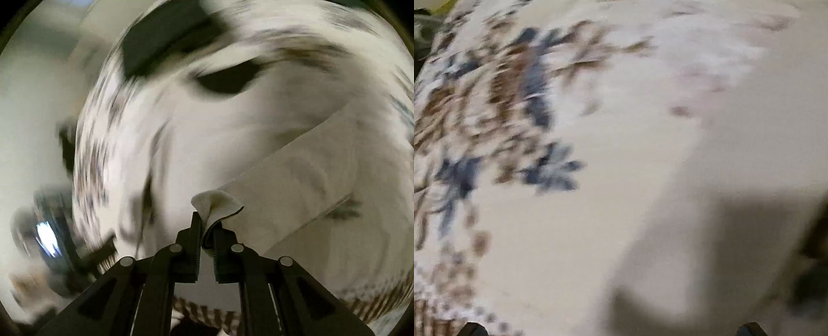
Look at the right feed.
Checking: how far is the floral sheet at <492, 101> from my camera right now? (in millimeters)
383
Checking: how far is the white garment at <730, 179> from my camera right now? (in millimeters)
207
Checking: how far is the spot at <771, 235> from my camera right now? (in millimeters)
180
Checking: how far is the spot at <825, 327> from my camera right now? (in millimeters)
139
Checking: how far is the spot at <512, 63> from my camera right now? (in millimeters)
401
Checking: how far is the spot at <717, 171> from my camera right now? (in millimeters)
214
